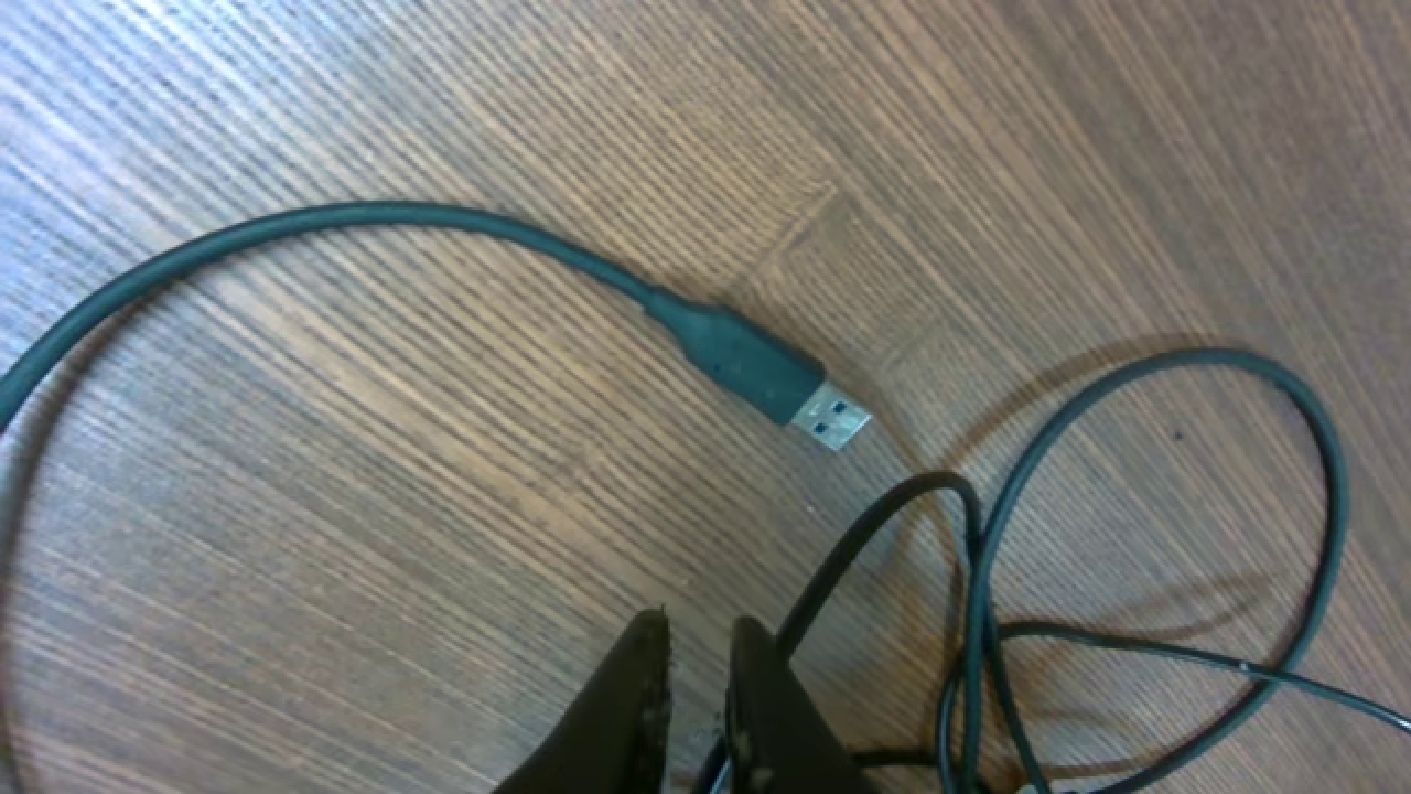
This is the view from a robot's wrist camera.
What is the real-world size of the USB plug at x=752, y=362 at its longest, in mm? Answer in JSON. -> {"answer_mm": 53}
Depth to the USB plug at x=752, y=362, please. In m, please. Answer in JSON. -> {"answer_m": 0.141}
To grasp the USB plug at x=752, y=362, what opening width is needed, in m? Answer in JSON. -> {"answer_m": 0.013}
